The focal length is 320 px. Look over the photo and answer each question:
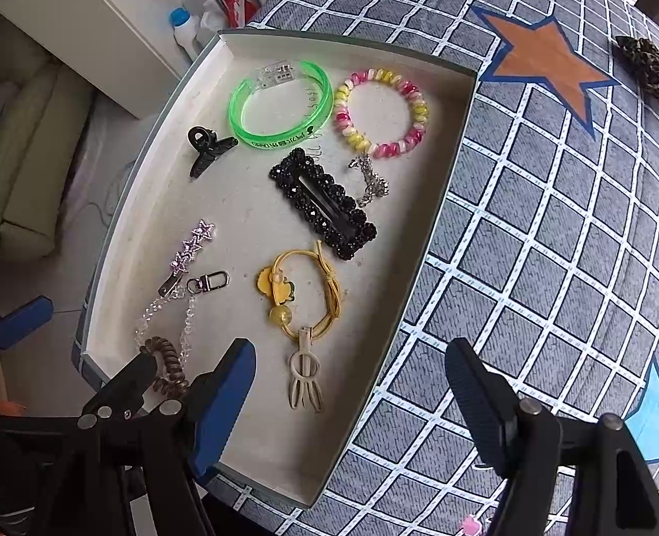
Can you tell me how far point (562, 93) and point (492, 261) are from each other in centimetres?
15.7

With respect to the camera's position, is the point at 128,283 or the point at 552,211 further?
the point at 128,283

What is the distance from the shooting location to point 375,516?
0.161 metres

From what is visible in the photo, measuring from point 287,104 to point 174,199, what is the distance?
104mm

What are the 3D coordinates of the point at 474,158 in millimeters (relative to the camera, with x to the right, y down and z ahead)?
(90, -69, 173)

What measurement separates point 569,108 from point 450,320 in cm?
18.7

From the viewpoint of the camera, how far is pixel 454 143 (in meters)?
0.173

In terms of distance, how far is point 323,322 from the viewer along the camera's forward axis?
0.576ft

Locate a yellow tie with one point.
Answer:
(301,295)

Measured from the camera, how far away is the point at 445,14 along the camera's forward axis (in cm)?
18.7

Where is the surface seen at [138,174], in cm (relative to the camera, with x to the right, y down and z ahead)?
(-14.6, -6.9, 20.0)

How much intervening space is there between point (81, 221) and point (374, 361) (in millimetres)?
1271

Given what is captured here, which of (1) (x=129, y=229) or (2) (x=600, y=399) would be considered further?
(1) (x=129, y=229)

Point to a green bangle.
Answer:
[281,105]

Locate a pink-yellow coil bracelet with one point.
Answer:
(383, 113)

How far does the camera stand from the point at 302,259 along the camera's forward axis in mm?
181

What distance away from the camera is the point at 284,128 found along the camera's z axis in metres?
0.192

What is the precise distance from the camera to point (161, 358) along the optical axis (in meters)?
0.193

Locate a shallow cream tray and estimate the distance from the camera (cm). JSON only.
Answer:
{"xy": [152, 199], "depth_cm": 20.8}

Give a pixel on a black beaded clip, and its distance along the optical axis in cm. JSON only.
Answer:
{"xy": [324, 205], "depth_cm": 17.9}

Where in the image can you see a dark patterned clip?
(656, 68)

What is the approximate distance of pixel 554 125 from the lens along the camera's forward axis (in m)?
0.165
